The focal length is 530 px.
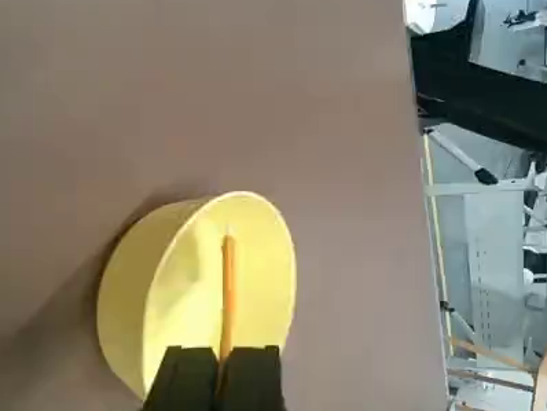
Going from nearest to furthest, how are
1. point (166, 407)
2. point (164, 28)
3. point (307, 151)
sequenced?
point (166, 407) → point (164, 28) → point (307, 151)

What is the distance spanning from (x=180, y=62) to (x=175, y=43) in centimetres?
1.0

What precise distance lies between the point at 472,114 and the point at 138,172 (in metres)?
0.817

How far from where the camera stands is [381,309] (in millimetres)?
557

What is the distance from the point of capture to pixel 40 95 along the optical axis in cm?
21.2

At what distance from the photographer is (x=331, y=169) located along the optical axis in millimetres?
429

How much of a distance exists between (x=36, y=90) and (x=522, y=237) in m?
2.475

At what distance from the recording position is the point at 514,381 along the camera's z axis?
2.865 metres

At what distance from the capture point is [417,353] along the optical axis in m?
0.685

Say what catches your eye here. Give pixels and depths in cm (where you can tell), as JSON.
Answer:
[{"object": "orange stick", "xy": [227, 290]}, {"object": "yellow cup", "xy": [172, 285], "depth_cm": 28.2}]

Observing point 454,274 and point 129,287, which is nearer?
point 129,287

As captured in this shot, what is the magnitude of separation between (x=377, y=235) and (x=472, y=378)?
9.567 ft

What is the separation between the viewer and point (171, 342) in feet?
0.936

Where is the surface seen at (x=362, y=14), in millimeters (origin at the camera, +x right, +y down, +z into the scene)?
(73, -158, 443)

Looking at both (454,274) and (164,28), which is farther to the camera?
(454,274)

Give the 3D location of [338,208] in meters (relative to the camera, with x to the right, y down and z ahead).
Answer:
(0.054, 0.002, 0.448)

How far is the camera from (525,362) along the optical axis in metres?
2.654

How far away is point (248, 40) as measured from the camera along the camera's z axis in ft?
1.053
